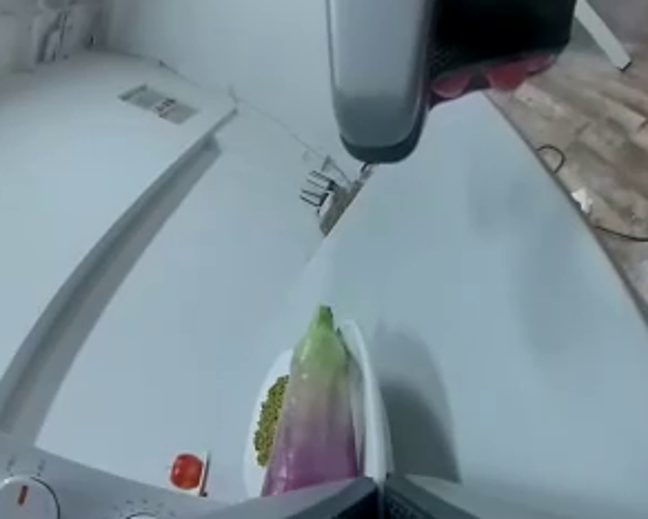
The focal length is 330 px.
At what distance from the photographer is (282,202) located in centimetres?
263.5

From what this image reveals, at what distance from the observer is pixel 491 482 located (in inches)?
3.53

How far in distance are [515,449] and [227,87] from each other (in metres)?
3.692

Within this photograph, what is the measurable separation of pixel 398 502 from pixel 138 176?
2.239 meters

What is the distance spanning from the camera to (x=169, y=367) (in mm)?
1371

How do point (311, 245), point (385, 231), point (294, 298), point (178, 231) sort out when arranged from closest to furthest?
point (385, 231) < point (294, 298) < point (178, 231) < point (311, 245)

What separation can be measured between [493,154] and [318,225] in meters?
2.486

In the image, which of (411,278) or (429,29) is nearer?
(429,29)

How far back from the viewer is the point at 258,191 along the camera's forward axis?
258.2 cm

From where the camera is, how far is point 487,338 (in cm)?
12.5

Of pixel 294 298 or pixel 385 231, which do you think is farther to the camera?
pixel 294 298

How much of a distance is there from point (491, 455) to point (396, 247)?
17.0 centimetres

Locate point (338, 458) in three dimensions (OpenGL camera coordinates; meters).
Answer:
(0.004, -0.080, -0.122)

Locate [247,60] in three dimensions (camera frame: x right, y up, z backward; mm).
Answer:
(-737, 1834, -2983)

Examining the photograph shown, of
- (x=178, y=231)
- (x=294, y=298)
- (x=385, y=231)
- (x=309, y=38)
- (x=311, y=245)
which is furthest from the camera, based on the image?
(x=309, y=38)

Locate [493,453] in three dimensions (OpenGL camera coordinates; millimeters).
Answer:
(58, -68, -95)

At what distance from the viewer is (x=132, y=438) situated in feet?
3.600

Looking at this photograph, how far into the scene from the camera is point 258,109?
3.270m

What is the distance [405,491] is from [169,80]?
3.723m

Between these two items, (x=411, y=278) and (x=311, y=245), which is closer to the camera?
(x=411, y=278)

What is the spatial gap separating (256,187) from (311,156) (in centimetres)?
94.2

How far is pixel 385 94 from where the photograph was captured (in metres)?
0.094

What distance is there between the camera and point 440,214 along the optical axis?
0.681ft
